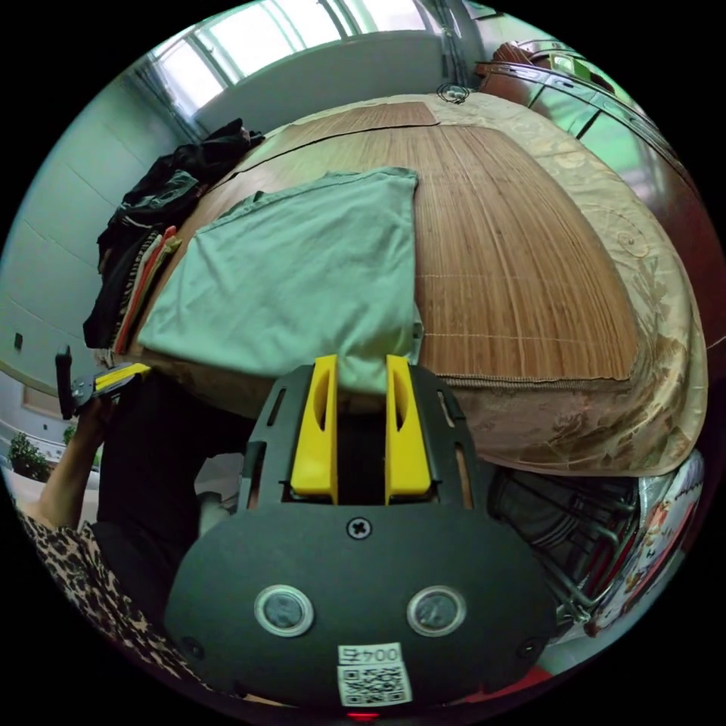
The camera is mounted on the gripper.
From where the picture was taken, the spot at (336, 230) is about 256 millimeters away.
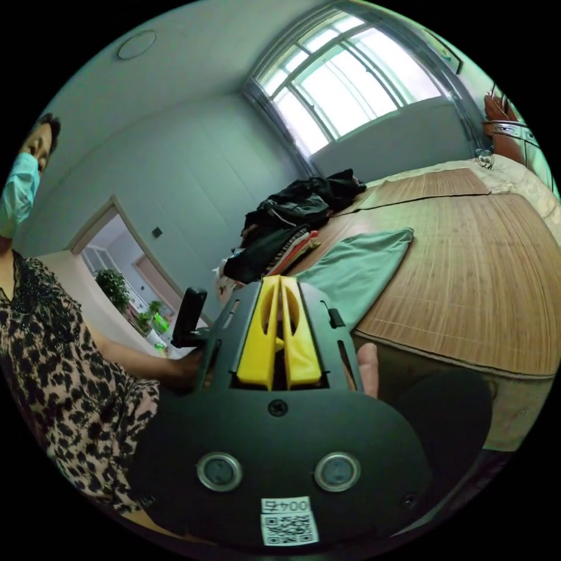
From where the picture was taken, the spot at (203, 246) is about 2044 millimeters away.
